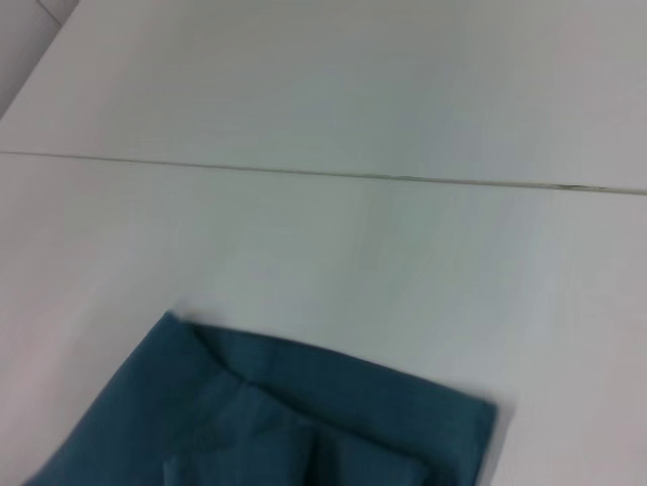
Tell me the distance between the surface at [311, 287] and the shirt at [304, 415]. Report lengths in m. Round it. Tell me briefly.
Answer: approx 0.09 m
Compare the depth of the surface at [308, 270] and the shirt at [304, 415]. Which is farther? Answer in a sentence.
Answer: The surface at [308, 270] is further.
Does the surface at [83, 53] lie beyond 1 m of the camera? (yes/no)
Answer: No
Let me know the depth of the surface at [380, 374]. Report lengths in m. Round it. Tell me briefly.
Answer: Maybe 0.37 m.
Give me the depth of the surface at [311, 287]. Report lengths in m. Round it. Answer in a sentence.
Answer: It's roughly 0.43 m from the lens.
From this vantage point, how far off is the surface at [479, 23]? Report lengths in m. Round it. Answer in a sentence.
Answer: The surface at [479, 23] sits about 0.49 m away.
